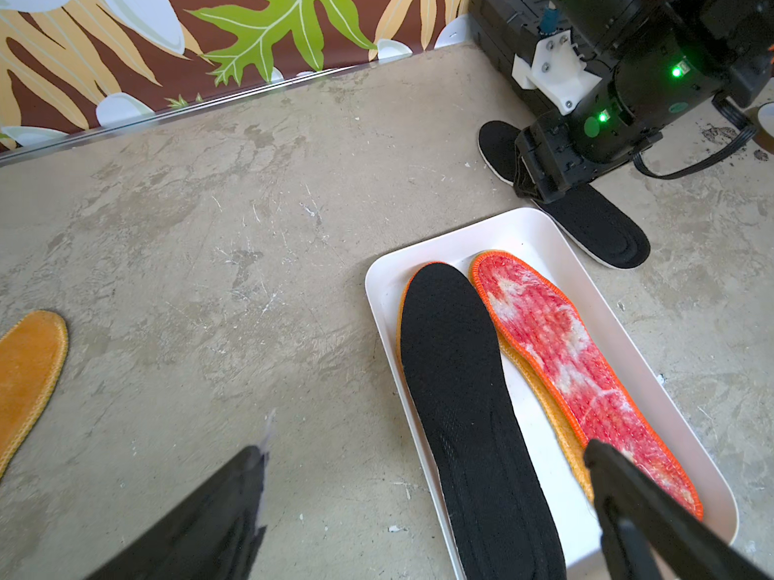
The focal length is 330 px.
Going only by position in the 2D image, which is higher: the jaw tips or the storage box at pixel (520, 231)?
The storage box at pixel (520, 231) is higher in the 2D image.
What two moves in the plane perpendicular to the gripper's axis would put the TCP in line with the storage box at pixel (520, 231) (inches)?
The sideways and vertical offset from the gripper's axis to the storage box at pixel (520, 231) is 3.7 inches right and 1.2 inches down.
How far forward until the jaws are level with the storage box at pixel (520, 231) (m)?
The storage box at pixel (520, 231) lies ahead of the gripper tips, along the gripper axis, by 0.269 meters.
